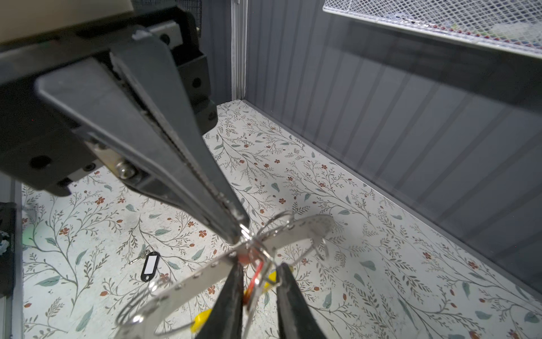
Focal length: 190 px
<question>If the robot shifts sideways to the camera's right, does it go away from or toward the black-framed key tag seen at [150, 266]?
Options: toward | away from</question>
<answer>away from</answer>
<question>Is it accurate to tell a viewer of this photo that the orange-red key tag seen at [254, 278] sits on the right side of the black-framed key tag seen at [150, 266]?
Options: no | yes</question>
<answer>yes</answer>
